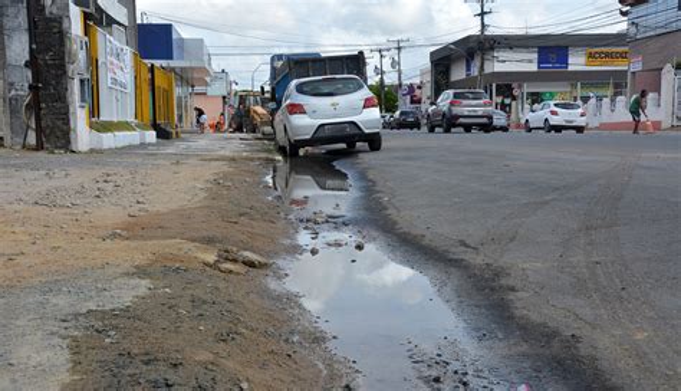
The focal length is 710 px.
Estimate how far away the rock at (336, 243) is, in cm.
633.4
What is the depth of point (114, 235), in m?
5.62
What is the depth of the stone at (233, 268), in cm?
495.7
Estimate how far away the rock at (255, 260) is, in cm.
529.5
